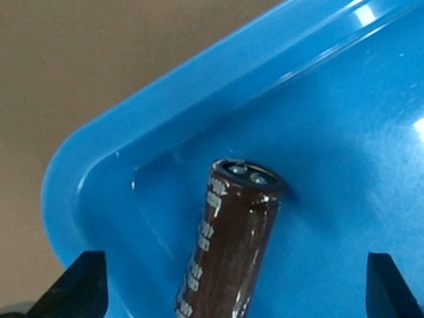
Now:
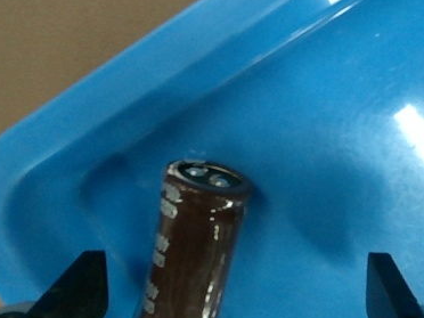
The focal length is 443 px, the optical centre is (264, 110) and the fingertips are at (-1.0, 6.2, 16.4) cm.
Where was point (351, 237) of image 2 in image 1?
[372, 234]
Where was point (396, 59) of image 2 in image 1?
[417, 77]
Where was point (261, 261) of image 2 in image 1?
[292, 250]
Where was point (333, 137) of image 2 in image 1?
[359, 143]
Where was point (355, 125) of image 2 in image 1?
[378, 134]
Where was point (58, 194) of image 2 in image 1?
[118, 184]
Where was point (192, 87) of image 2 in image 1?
[236, 96]
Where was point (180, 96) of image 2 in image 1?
[225, 104]
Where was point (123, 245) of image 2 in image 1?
[170, 231]
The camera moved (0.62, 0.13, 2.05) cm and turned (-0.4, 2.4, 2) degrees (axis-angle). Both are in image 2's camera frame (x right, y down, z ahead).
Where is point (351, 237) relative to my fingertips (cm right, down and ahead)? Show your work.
In image 1: (372, 234)
Lens distortion: small
With the camera's turn undone = (372, 234) rotated by (0.4, -2.4, -2) degrees = (356, 226)
Shift in y = 226 − 237 = -11 px
Pixels from centre = 226 − 110 = 116 px
Depth = (focal length × move down − pixels from centre × move ahead) / shift = (443 × 0.13 − 116 × 2.05) / (-11) = (57.59 − 237.8) / (-11) = -180.21 / (-11) = 16.4 cm
Right of the camera = (x − centre x) × depth / focal length = (351 − 264) × 16.4 / 443 = 3.2 cm
Down from the camera = (y − centre y) × depth / focal length = (237 − 110) × 16.4 / 443 = 4.7 cm
From the fingertips = (right, down, depth) − fingertips = (3.2, 4.7, 16.4) − (-1.0, 6.2, 16.4) = (4.2, -1.5, 0.0) cm
Between the fingers? maybe
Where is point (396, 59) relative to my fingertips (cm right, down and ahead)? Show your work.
In image 1: (417, 77)
Lens distortion: small
With the camera's turn undone = (417, 77) rotated by (0.4, -2.4, -2) degrees = (395, 69)
Shift in y = 69 − 59 = 10 px
Pixels from centre = 69 − 110 = -41 px
Depth = (focal length × move down − pixels from centre × move ahead) / shift = (443 × 0.13 − (-41) × 2.05) / 10 = (57.59 − (-84.05)) / 10 = 141.64 / 10 = 14.2 cm
Right of the camera = (x − centre x) × depth / focal length = (396 − 264) × 14.2 / 443 = 4.2 cm
Down from the camera = (y − centre y) × depth / focal length = (59 − 110) × 14.2 / 443 = -1.6 cm
From the fingertips = (right, down, depth) − fingertips = (4.2, -1.6, 14.2) − (-1.0, 6.2, 16.4) = (5.2, -7.8, -2.2) cm
Between the fingers? no
